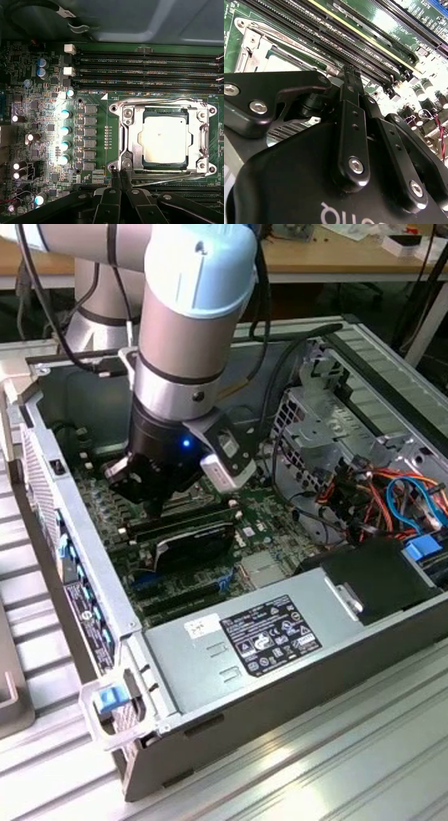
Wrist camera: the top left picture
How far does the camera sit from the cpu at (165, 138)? 17.0 centimetres
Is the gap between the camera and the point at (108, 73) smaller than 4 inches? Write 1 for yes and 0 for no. 0
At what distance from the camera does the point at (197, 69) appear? 17.9 centimetres
